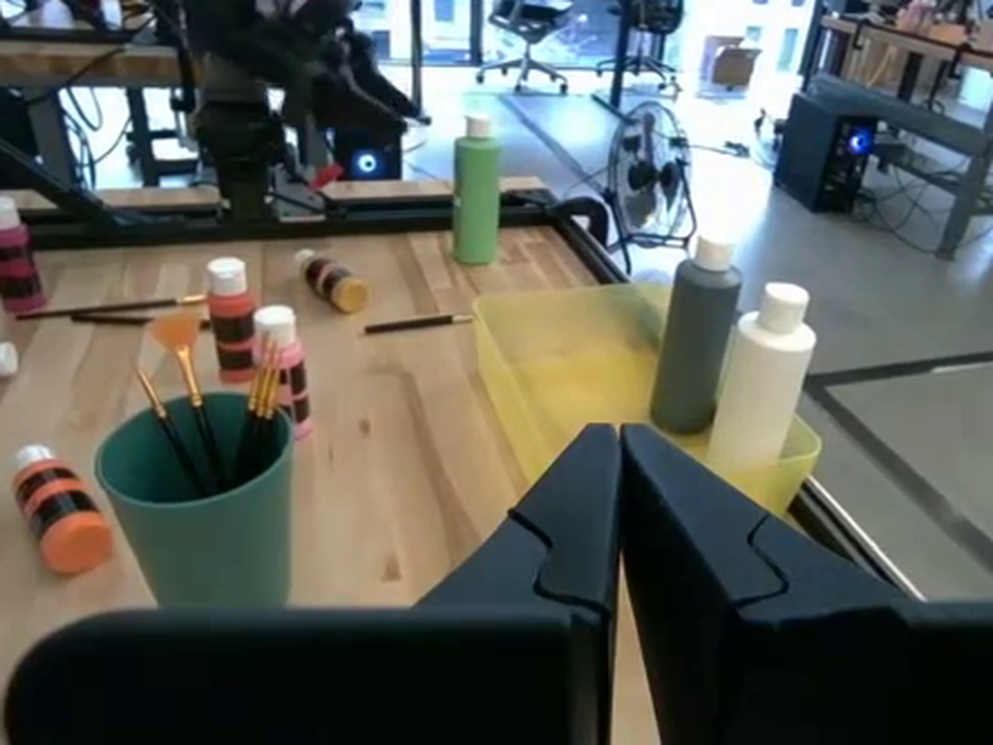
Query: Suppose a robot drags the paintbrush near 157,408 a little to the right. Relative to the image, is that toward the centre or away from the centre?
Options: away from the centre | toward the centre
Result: toward the centre
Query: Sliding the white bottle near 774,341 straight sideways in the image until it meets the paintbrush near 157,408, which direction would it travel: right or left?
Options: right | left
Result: left
